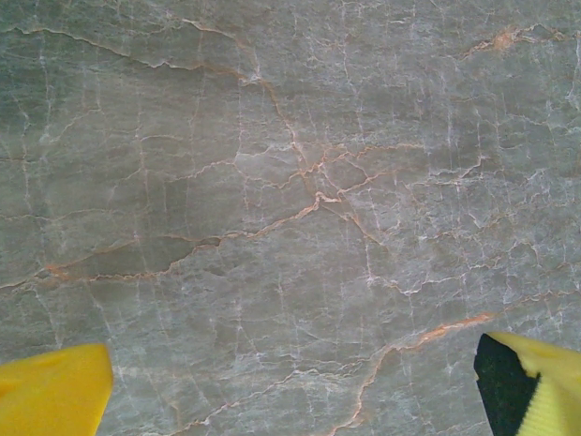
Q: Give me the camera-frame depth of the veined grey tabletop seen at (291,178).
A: 18.4 cm.
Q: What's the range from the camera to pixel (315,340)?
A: 19.2 cm.
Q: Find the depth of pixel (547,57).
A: 23.1 cm.
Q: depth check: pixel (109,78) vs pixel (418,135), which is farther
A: Pixel (418,135).
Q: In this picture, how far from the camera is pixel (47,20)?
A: 14.9 cm.
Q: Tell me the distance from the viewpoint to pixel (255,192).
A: 17.9 cm.
